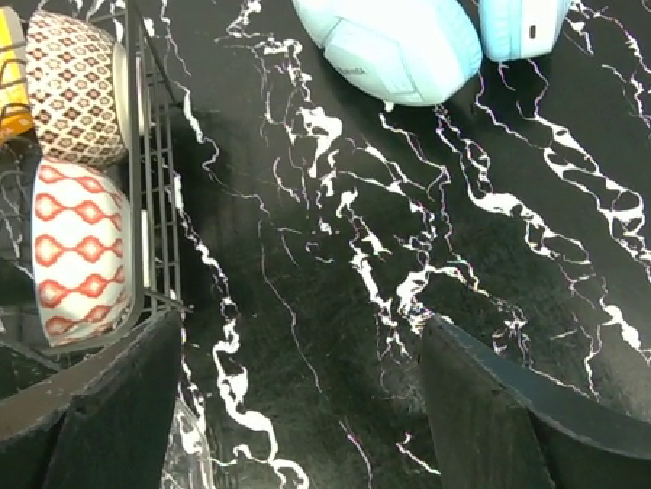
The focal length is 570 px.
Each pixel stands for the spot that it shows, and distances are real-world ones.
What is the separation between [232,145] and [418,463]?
26.7cm

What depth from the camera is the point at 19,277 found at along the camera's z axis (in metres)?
0.33

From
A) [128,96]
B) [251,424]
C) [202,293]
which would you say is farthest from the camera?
[202,293]

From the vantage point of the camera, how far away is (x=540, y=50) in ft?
1.15

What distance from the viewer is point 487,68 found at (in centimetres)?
41.6

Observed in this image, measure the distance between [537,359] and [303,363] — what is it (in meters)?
0.15

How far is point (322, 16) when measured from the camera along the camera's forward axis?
1.213ft

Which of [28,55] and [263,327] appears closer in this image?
[28,55]

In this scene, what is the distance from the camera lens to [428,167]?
0.41 meters

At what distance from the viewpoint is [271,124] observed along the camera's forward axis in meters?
0.44

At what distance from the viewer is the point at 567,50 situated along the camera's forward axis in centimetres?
40.7

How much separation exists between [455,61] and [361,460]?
254mm

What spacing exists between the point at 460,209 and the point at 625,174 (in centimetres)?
10.7

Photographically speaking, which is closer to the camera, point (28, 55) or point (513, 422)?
point (513, 422)

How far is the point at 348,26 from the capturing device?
1.162ft

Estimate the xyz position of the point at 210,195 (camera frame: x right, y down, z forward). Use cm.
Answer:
(-8.9, -3.8, 43.8)

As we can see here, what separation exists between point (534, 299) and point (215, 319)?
219 mm

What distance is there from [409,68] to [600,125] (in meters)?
0.14

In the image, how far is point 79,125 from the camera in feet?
1.15

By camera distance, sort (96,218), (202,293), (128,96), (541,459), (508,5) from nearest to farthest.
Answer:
(541,459) → (96,218) → (508,5) → (128,96) → (202,293)

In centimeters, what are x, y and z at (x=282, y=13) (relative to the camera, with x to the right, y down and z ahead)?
(-3.6, -19.0, 46.8)

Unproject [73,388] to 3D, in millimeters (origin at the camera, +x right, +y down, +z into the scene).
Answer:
(-42, 24, 93)

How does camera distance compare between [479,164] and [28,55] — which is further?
[479,164]
